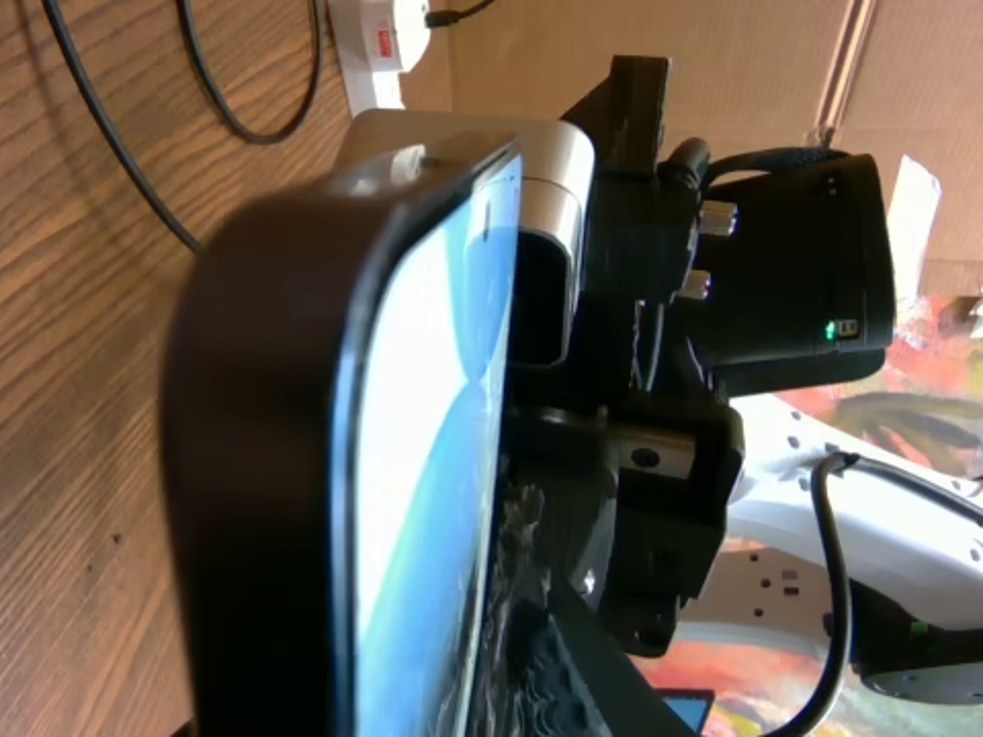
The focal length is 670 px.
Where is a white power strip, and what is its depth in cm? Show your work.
Location: (394, 37)
Endpoints: (338, 58), (418, 58)
Span in pixels = 418 - 338 = 80 px
True span ≈ 5.7 cm
Depth = focal length × true span / span in pixels = 670 × 5.7 / 80 = 47.7 cm
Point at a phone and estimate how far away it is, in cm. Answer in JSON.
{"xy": [334, 355], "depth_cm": 3.6}
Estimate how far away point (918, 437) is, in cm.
103.9
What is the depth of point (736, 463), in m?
0.145
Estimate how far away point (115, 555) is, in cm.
28.0
